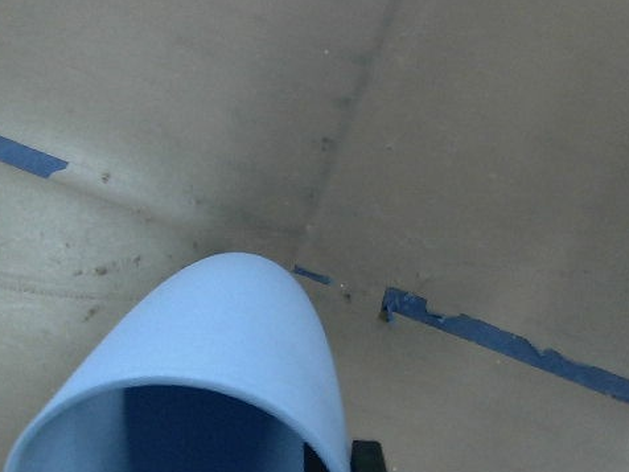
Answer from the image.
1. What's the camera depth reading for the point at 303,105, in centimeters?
approx. 26.0cm
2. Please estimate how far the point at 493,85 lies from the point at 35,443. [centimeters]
approx. 21.6cm
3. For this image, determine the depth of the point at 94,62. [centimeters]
approx. 25.7cm
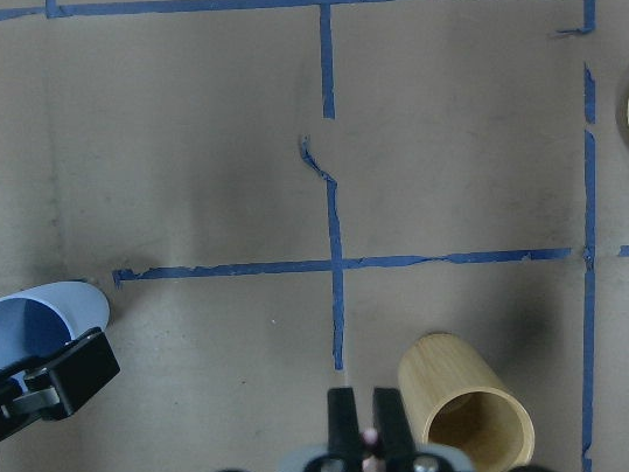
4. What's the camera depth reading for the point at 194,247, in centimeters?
approx. 50.0cm
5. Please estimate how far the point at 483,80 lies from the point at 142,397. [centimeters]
approx. 43.2cm
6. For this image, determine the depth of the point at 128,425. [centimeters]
approx. 52.5cm
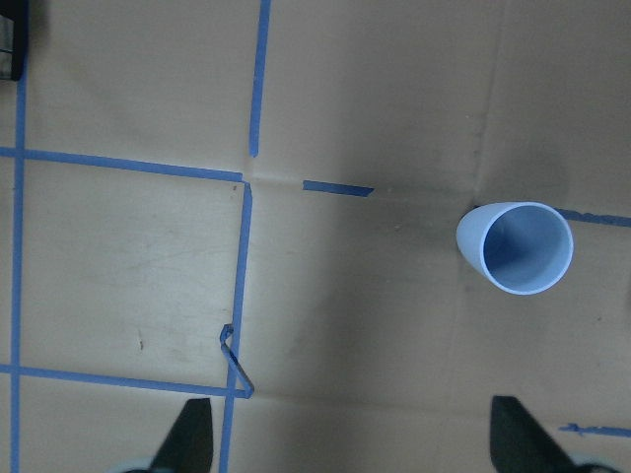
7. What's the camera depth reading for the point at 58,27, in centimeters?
approx. 45.2cm
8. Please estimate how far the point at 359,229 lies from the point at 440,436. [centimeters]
approx. 25.4cm
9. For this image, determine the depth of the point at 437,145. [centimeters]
approx. 46.9cm
